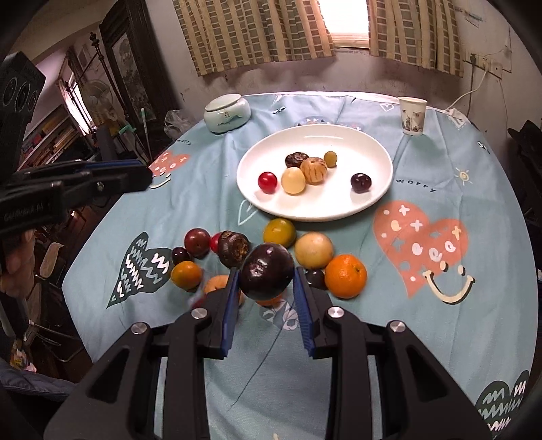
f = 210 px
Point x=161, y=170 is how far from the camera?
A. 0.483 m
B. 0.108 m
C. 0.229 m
A. 0.483 m
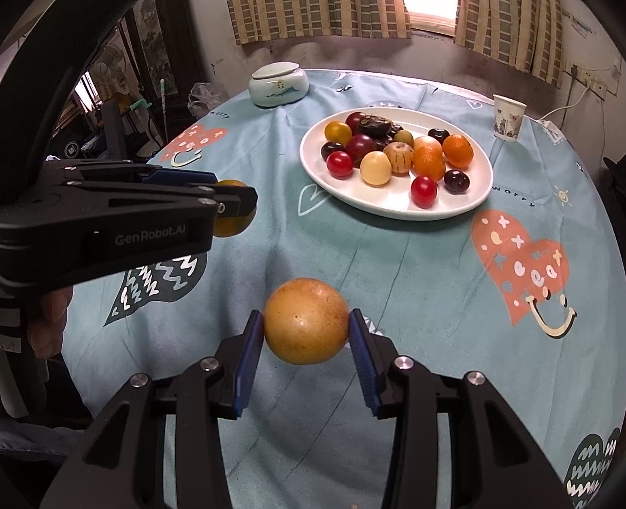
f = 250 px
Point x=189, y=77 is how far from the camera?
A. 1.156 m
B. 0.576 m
A. 1.156 m
